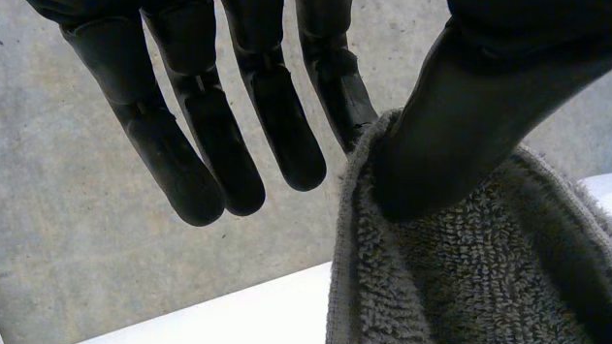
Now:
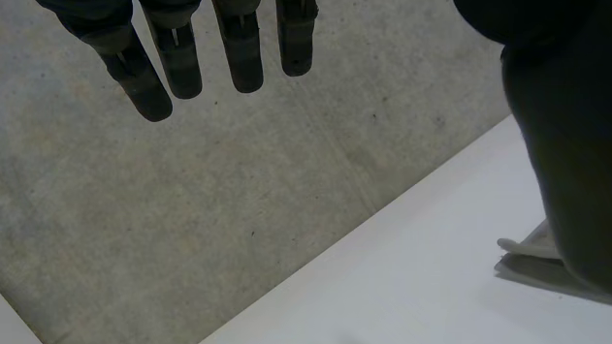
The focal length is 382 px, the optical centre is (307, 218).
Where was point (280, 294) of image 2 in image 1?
[229, 302]
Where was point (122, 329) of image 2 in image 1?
[64, 287]
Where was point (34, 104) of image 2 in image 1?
[58, 45]
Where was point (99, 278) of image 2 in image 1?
[60, 230]
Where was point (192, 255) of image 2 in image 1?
[158, 237]
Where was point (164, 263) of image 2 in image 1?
[128, 236]
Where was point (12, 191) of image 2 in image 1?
[5, 119]
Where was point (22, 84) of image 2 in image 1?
[54, 24]
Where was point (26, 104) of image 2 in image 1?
[51, 43]
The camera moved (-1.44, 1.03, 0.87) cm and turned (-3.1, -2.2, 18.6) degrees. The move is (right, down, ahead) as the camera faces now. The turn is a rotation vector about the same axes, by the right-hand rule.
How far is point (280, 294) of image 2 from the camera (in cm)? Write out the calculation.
Match in image 1: (229, 302)
Lens distortion: small
With the camera's turn undone = (229, 302) rotated by (3.1, 2.2, -18.6) degrees = (272, 298)
Parallax in x = 272 - 280 = -8 px, too small to triangulate
Estimated depth: about 61.0 cm
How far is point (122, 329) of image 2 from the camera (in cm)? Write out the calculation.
Match in image 1: (64, 287)
Lens distortion: small
With the camera's turn undone = (64, 287) rotated by (3.1, 2.2, -18.6) degrees = (117, 334)
Parallax in x = 117 - 122 = -5 px, too small to triangulate
Estimated depth: about 60.9 cm
